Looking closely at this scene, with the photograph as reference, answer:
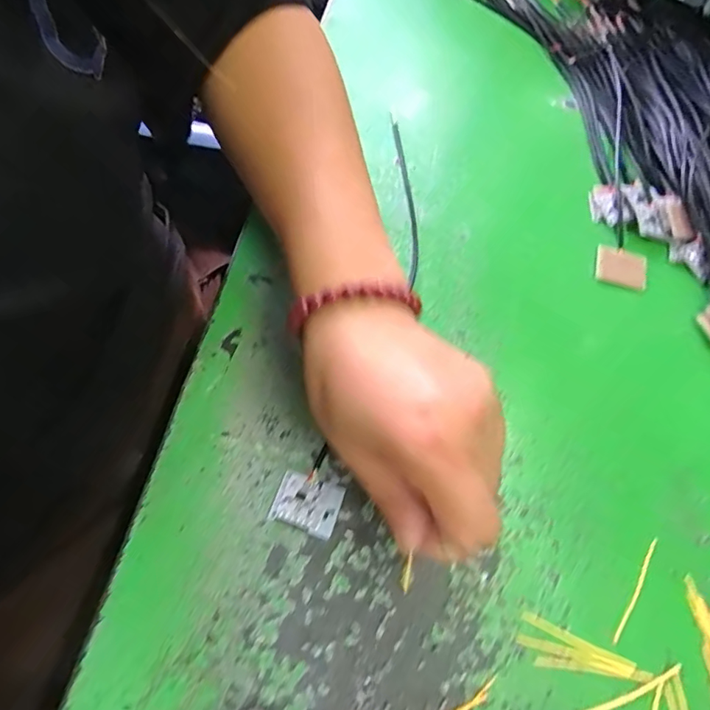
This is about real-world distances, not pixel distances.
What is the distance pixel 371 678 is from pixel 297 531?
7.1 centimetres

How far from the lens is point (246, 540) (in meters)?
0.23

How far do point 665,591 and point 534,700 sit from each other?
0.09 meters

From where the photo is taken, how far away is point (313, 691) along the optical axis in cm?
20.7

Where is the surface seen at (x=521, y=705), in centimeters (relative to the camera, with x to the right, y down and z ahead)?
(7.3, 15.4, 20.8)

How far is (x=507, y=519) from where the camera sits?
0.789ft

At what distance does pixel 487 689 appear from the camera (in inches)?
8.25

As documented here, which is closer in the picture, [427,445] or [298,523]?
[427,445]

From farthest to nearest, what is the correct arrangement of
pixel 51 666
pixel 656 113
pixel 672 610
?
1. pixel 656 113
2. pixel 51 666
3. pixel 672 610

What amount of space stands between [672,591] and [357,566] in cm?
15.5

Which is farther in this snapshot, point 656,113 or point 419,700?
point 656,113

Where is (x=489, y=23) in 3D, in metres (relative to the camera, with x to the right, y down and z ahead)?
(0.124, -0.305, 0.436)

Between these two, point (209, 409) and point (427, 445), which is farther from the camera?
point (209, 409)

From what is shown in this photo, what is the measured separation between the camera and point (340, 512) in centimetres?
23.9

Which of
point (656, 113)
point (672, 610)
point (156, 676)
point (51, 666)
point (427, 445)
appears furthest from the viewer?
point (656, 113)

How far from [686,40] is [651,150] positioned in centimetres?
11.2

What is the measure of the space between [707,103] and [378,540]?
398 millimetres

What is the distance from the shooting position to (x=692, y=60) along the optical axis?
37.5 centimetres

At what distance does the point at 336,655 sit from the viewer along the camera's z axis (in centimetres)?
21.3

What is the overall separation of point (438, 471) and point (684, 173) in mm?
312

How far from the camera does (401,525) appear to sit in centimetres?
19.4

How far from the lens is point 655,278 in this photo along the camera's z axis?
309 millimetres

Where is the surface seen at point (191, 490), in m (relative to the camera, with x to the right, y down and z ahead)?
(-0.082, 0.068, 0.238)
